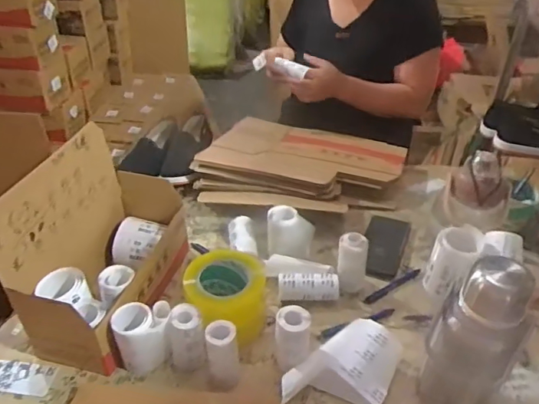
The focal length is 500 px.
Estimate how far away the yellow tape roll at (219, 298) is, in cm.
78.2
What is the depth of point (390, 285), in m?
0.849
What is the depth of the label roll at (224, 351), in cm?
69.1
